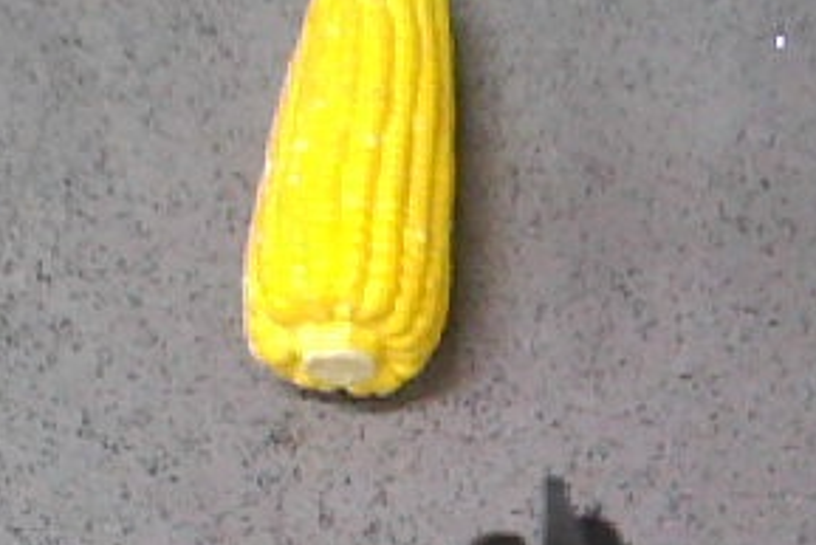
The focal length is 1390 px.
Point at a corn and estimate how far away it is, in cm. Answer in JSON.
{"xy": [348, 247], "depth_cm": 33.5}
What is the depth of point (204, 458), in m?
0.344
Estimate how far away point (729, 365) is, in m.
0.363
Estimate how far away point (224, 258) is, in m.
0.388
